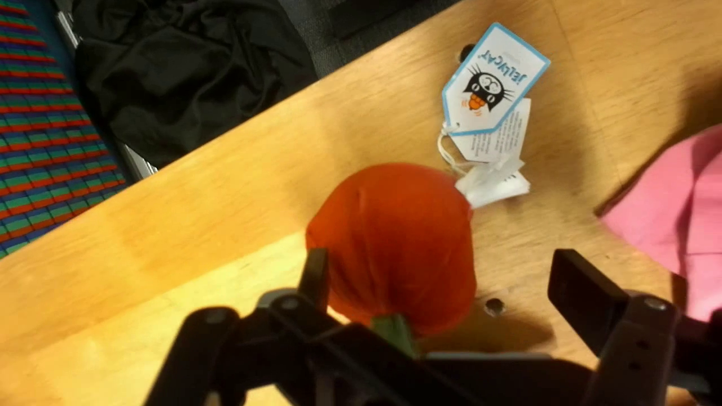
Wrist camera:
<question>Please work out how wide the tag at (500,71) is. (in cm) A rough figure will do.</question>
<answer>I'd estimate 3 centimetres.</answer>
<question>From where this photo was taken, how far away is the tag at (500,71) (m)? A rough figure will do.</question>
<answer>Approximately 0.19 metres.</answer>
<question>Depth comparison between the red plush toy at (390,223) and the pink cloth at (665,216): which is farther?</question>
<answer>The pink cloth, I'd say.</answer>
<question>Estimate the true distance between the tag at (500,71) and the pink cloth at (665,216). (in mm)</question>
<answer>About 106 millimetres.</answer>
